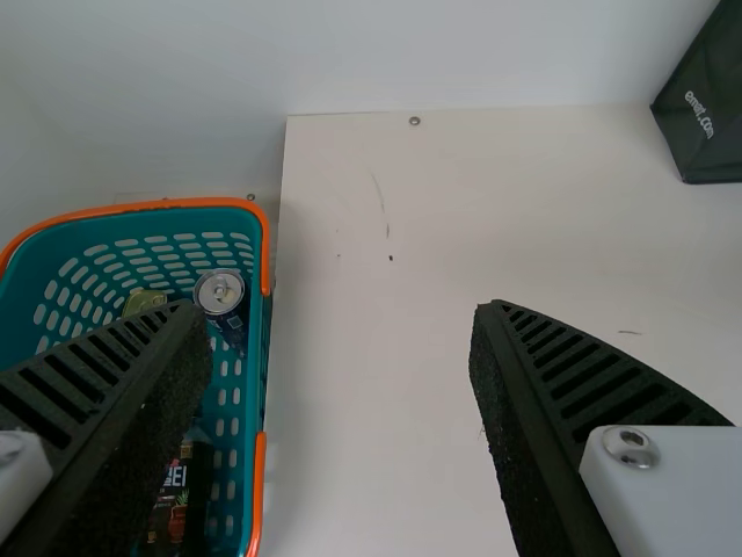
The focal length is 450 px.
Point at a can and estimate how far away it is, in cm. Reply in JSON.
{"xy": [220, 290], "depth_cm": 47.6}
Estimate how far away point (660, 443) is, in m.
0.07
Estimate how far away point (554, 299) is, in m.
0.47
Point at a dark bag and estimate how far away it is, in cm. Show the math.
Pixel: (697, 109)
Edges: (696, 37), (696, 182)
Size in pixels = 182 - 37 = 145 px
True size ≈ 16.1 cm
Distance = focal length · true size / size in pixels = 450 · 16.1 / 145 = 50.0 cm
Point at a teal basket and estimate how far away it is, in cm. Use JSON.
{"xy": [71, 277], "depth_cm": 51.1}
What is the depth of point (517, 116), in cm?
59.0
